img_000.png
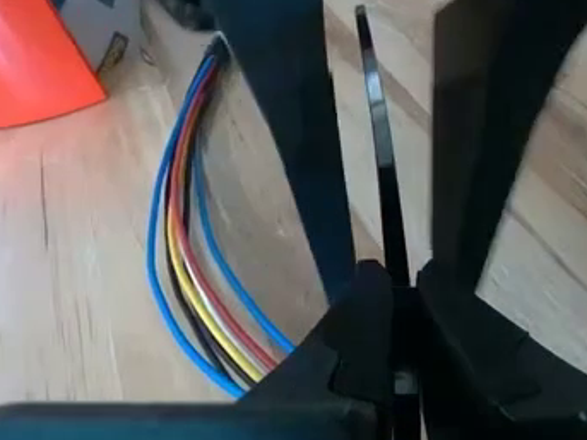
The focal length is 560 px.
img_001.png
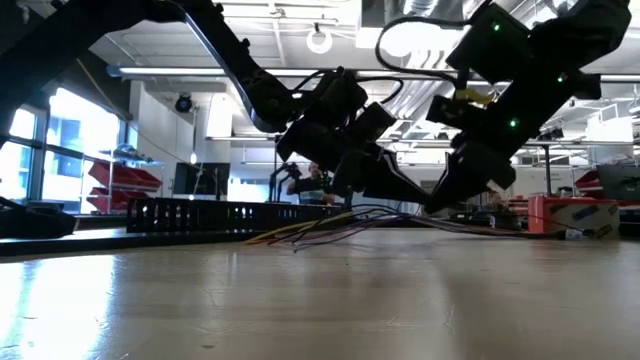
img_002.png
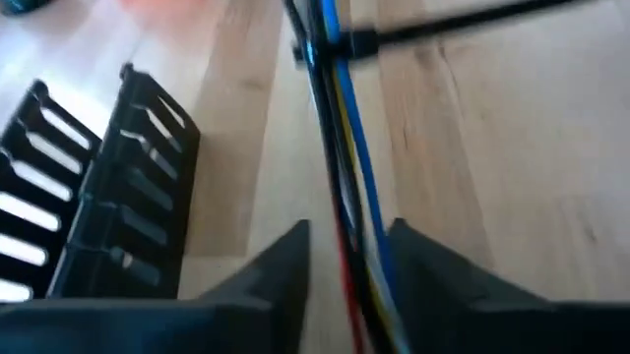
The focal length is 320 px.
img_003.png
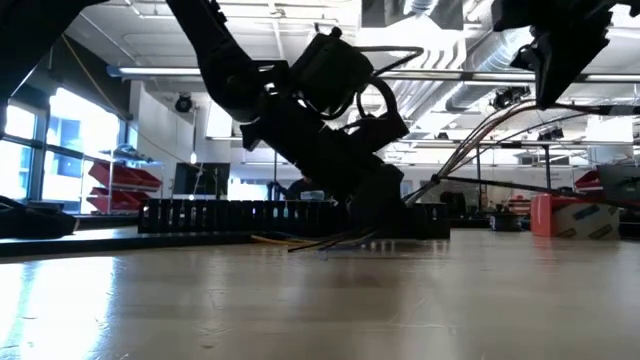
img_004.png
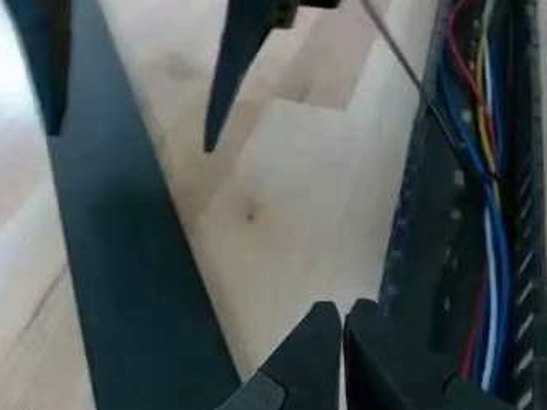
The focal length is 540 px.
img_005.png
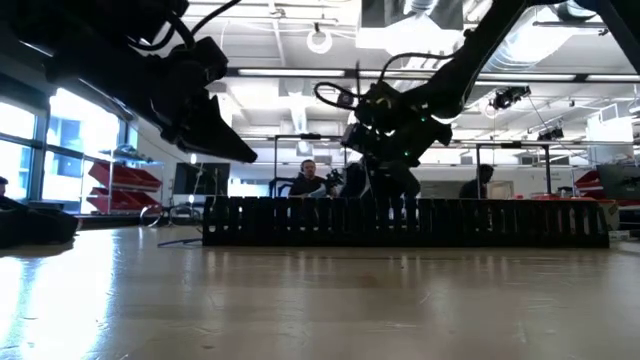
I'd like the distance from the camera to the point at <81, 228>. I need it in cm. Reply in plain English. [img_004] The point at <81, 228> lies at roughly 24.7 cm from the camera.
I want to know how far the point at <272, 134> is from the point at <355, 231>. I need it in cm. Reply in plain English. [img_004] Measured point to point, the point at <272, 134> and the point at <355, 231> are 7.8 cm apart.
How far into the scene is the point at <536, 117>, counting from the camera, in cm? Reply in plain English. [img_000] From where the picture was taken, the point at <536, 117> is about 9.9 cm away.
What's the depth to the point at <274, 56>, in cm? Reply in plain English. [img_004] The point at <274, 56> has a depth from the camera of 33.9 cm.
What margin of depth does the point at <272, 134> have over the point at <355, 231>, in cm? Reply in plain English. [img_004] The extra depth of the point at <272, 134> over the point at <355, 231> is 4.7 cm.
